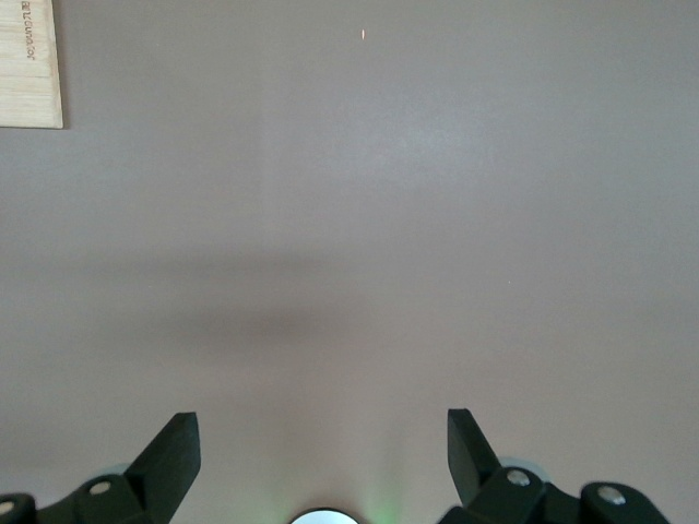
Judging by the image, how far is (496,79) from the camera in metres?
0.586

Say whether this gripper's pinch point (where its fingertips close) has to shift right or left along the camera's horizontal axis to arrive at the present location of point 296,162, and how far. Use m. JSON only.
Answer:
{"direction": "left", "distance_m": 0.068}

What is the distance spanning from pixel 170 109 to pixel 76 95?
0.128 m

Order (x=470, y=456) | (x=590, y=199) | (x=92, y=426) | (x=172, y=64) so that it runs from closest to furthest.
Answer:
(x=470, y=456)
(x=172, y=64)
(x=590, y=199)
(x=92, y=426)

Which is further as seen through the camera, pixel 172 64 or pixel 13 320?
pixel 13 320

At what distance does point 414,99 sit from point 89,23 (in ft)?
1.476

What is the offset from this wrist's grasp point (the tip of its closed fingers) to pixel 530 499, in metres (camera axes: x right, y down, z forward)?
(0.052, -0.005, -0.067)

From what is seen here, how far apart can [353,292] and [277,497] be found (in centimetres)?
37.0

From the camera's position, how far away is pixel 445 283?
0.636 meters

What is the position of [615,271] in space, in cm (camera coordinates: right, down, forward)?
(40.1, 1.2, 63.8)

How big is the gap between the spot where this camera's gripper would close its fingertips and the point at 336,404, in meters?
0.529

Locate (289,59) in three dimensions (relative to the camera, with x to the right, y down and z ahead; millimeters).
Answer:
(-85, -280, 575)

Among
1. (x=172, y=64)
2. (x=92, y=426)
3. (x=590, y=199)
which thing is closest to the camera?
(x=172, y=64)

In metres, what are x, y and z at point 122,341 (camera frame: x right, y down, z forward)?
(-0.349, 0.118, 0.639)

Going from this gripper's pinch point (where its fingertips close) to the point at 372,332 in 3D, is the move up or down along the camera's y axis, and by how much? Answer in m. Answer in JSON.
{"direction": "down", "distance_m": 0.045}

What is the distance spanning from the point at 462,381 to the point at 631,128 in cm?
44.8

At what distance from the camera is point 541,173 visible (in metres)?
0.610

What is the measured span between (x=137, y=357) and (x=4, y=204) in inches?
11.27

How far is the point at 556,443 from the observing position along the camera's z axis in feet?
2.255

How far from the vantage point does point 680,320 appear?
0.654 metres

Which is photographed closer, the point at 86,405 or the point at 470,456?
the point at 470,456

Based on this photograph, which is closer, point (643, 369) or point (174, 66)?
point (174, 66)

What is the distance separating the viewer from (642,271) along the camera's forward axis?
0.639 metres

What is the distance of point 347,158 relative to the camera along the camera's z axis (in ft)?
1.971

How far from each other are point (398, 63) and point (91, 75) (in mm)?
420

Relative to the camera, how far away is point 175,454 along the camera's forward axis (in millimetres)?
130

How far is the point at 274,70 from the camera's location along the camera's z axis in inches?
22.72
